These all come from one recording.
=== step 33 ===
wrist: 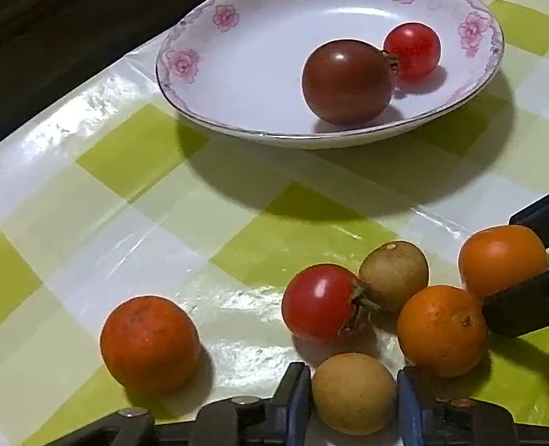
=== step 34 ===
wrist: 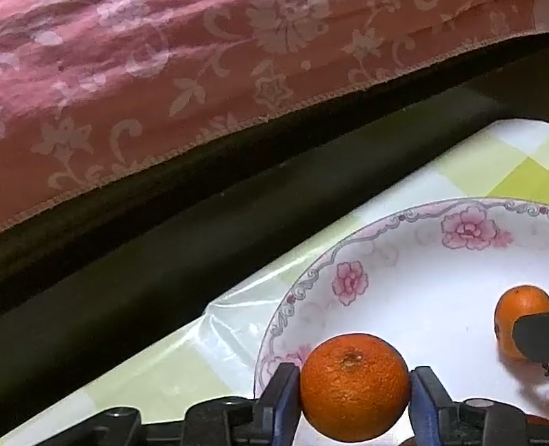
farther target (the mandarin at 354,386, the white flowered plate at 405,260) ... the white flowered plate
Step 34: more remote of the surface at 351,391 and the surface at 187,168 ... the surface at 187,168
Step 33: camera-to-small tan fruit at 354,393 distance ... 14 cm
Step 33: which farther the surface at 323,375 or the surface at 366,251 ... the surface at 366,251
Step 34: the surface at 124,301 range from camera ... 24 cm
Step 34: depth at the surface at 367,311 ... 22 cm
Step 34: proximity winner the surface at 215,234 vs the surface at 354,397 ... the surface at 354,397
